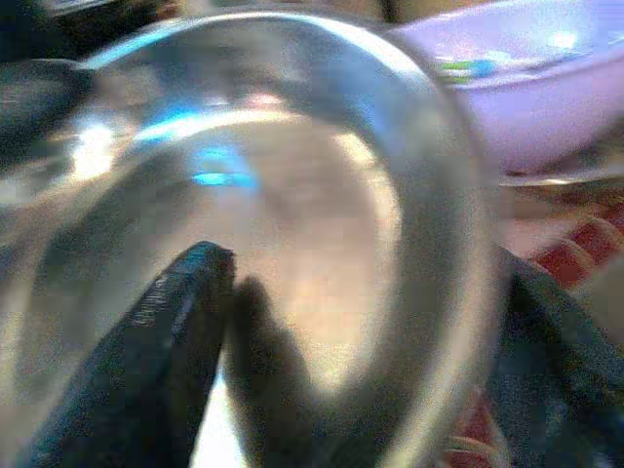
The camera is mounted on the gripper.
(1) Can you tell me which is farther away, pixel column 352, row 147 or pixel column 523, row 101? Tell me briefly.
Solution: It's pixel column 523, row 101.
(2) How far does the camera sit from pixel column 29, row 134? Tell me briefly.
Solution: About 122 millimetres from the camera.
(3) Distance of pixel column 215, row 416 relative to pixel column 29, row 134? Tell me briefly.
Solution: Somewhere around 103 millimetres.
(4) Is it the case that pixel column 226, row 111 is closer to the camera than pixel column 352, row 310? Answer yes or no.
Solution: No.
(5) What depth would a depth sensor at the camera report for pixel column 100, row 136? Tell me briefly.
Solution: I'd estimate 145 millimetres.
